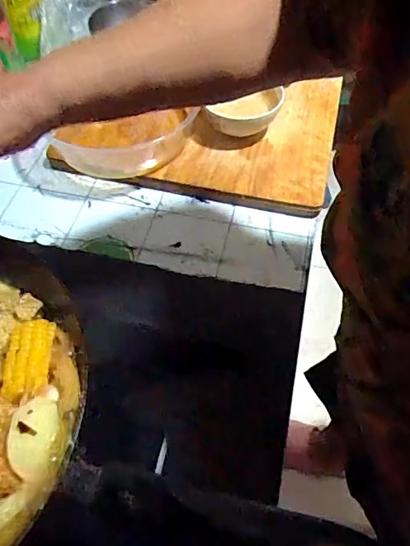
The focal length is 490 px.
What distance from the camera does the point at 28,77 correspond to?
0.332m

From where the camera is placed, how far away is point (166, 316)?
1.872 feet

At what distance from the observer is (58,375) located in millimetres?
385

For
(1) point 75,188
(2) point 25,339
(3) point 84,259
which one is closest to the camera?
(2) point 25,339

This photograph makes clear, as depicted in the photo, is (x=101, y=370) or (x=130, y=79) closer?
(x=130, y=79)

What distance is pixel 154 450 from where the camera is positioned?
0.511m

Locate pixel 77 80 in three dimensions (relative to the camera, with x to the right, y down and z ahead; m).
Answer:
(-0.091, -0.137, 0.339)

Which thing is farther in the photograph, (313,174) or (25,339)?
(313,174)

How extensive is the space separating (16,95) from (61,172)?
37.8 cm

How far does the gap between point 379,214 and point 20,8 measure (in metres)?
0.754

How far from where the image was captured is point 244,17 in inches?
13.71

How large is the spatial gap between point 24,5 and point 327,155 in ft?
1.794

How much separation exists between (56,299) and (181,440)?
0.209 metres

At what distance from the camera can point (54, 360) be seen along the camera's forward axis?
1.292 feet

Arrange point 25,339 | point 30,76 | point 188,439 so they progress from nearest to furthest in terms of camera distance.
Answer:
point 30,76 < point 25,339 < point 188,439

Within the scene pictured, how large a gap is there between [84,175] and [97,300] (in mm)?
212

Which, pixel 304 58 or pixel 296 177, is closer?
pixel 304 58

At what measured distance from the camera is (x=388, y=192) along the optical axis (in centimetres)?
25.1

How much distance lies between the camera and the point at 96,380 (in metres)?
0.527

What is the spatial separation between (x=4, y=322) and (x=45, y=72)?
0.685 feet

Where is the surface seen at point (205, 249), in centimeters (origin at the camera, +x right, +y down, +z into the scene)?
(0.1, -3.1, 62.1)

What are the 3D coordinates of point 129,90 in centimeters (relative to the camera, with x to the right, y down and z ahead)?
(-5.6, -13.4, 35.1)

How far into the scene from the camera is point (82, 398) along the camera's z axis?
0.373 metres
